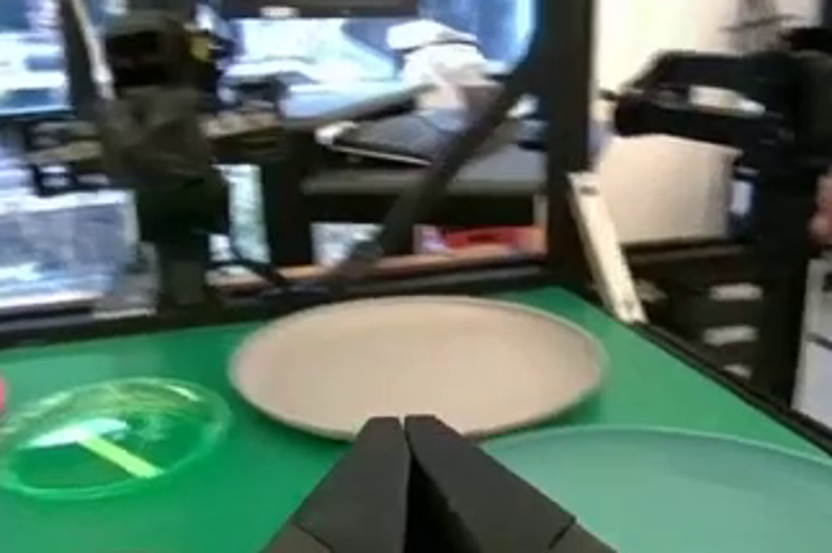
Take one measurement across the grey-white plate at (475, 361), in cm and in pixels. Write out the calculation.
Physical size ~ 25.6 cm
Opposite edges: (230, 370), (603, 363)
Apparent size = sqrt((603 - 230)**2 + (370 - 363)**2) = 373 px
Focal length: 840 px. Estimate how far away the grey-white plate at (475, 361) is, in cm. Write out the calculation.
Depth = focal length * physical size / apparent size = 840 * 25.6 / 373 = 57.7 cm
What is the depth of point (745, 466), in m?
0.423
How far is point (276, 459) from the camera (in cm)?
49.2
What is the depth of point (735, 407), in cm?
52.1
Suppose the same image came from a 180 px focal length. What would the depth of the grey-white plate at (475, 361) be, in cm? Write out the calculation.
Depth = focal length * physical size / apparent size = 180 * 25.6 / 373 = 12.4 cm
